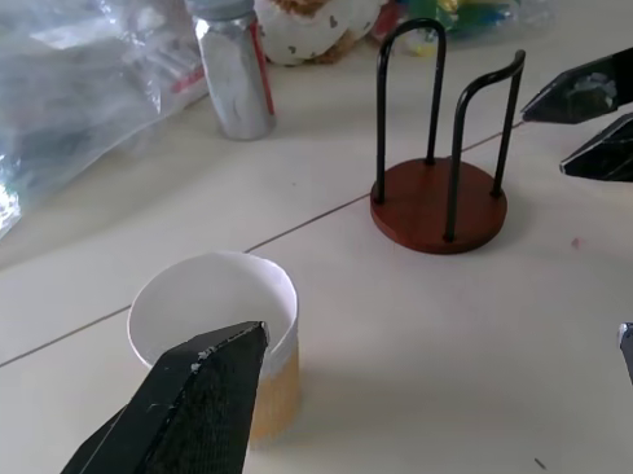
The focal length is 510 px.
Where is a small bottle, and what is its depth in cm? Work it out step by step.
Position in the image: (223, 14)
Edge pixels: (205, 67), (263, 56)
Apparent size = sqrt((263 - 205)^2 + (67 - 56)^2) = 59 px
Actual size: about 4.6 cm
Depth = focal length * actual size / apparent size = 510 * 4.6 / 59 = 39.8 cm
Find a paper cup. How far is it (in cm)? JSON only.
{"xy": [206, 293], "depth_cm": 23.7}
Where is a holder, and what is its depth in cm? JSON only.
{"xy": [451, 202], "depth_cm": 34.1}
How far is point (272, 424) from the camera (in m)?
0.259
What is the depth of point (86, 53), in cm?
39.5
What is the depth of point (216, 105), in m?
0.415
